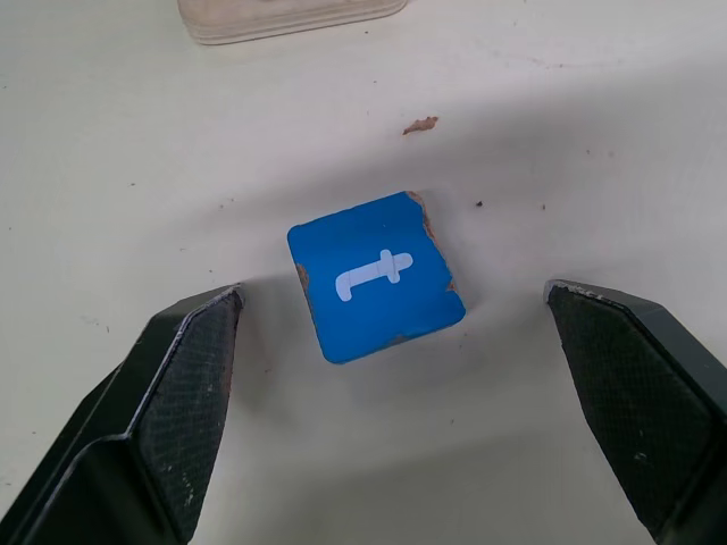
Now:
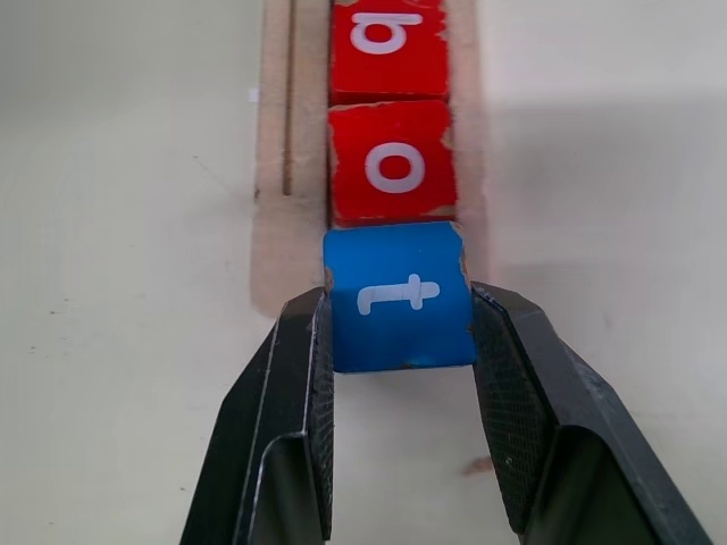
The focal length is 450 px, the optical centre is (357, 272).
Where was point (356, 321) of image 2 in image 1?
moved
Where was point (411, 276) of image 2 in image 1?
moved
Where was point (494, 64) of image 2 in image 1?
out of view
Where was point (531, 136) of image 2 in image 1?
out of view
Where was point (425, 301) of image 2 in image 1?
moved
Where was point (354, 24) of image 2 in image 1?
out of view
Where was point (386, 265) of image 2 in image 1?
moved
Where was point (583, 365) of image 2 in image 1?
on the gripper
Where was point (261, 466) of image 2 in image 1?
on the gripper
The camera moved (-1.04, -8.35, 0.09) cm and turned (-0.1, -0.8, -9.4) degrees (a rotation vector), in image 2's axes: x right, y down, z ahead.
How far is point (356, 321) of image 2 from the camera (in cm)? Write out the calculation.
Same point in image 1: it moved, so can't triangulate
Depth by eye: about 9.4 cm
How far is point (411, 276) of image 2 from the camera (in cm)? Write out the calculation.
Same point in image 1: it moved, so can't triangulate
Depth by eye: about 9.5 cm
